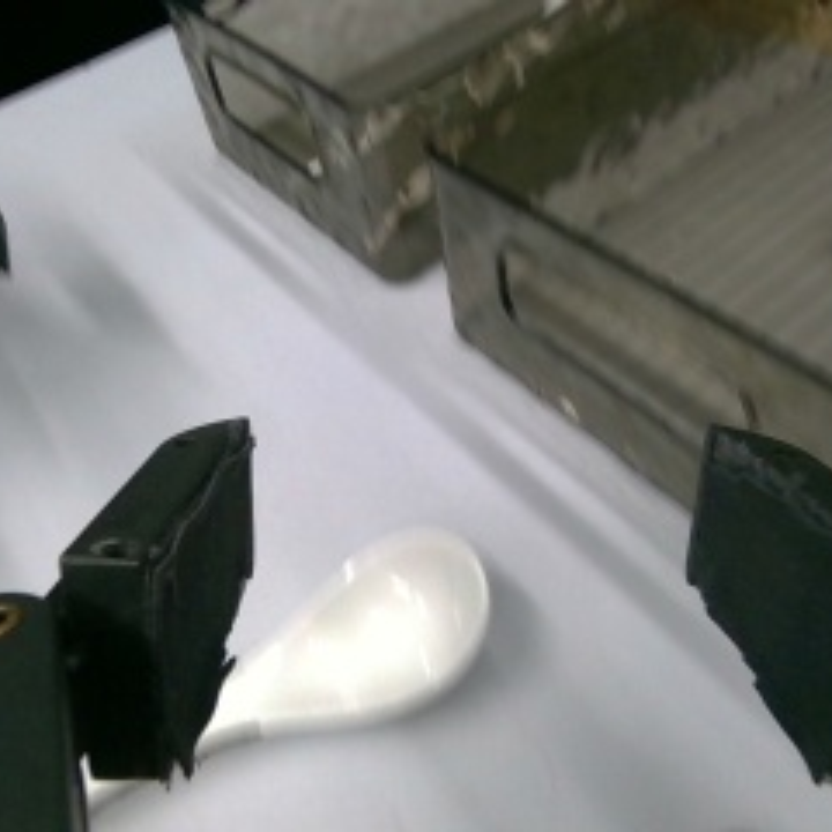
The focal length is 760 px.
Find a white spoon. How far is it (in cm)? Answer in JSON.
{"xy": [376, 650], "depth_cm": 20.4}
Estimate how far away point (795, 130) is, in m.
0.314
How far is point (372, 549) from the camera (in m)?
0.223
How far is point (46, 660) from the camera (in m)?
0.061
